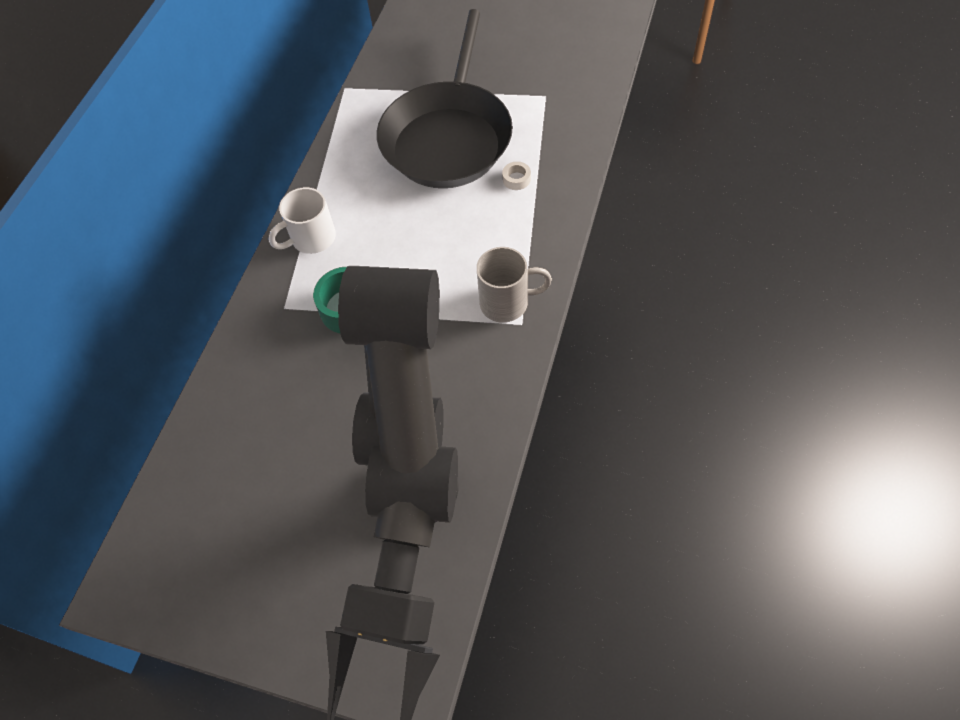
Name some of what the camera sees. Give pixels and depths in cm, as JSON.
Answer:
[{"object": "mug", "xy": [506, 273], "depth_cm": 129.0}]

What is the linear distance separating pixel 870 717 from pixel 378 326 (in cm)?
152.8

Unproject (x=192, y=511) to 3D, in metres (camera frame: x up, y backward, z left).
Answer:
(-0.214, -1.152, 0.405)

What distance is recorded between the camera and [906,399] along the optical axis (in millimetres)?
2116

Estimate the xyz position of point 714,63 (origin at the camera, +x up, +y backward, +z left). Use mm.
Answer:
(1004, -2767, -794)

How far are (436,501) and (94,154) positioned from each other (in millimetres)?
915

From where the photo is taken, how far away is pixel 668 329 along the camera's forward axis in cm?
225.7

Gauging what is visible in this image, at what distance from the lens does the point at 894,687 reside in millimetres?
1778

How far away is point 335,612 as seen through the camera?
107.2 centimetres

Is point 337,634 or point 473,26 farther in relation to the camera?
point 473,26

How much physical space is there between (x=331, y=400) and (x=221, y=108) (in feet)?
2.735

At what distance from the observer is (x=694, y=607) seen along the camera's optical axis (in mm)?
1884

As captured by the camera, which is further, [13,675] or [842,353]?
[842,353]

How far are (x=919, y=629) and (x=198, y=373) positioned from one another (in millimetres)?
1640

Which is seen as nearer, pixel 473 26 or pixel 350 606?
pixel 350 606

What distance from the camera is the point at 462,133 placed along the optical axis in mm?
1481

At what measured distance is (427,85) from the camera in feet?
4.887

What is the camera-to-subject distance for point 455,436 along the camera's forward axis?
118.9 cm
